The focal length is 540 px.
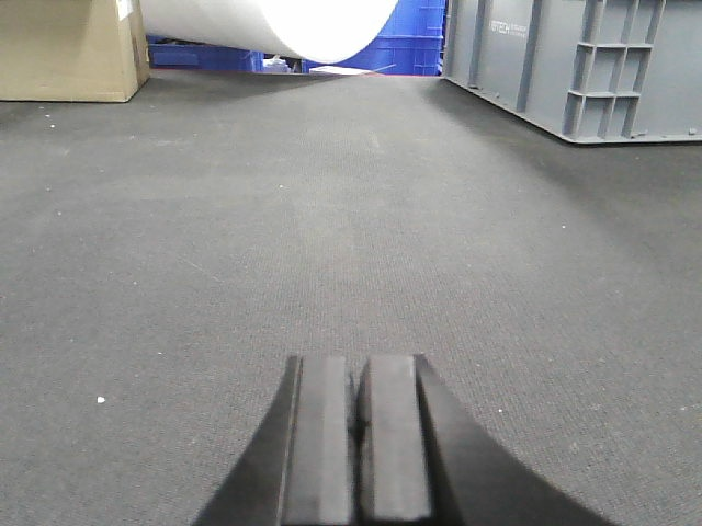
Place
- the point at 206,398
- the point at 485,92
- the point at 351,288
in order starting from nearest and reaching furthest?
1. the point at 206,398
2. the point at 351,288
3. the point at 485,92

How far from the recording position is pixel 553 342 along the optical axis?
14.38 inches

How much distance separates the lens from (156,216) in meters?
0.54

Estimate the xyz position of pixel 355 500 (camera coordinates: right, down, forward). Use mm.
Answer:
(1, 34, 72)

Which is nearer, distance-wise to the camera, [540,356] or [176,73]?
[540,356]

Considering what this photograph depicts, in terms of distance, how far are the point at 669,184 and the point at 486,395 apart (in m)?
0.47

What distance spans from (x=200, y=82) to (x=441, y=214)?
795 millimetres

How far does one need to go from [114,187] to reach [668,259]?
556mm

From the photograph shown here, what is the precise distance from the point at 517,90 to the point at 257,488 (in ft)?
3.07

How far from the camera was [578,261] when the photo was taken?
473 millimetres

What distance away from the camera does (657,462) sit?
0.902ft

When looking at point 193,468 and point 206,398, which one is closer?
point 193,468

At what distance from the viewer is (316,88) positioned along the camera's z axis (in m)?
1.13

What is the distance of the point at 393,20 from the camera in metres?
1.51

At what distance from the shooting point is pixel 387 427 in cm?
8.6

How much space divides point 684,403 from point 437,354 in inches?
5.61

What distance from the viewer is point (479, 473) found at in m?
0.07

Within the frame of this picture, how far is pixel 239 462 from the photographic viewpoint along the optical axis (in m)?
0.08

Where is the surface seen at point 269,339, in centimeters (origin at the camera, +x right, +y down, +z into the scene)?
(-5.4, 6.3, 36.2)

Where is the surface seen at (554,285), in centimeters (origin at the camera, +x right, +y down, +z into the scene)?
(16.2, 3.2, 43.4)

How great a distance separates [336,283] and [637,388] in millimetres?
217

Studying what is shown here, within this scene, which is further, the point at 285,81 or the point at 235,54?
the point at 235,54

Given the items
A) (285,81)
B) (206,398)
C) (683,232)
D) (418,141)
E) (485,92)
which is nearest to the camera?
(206,398)
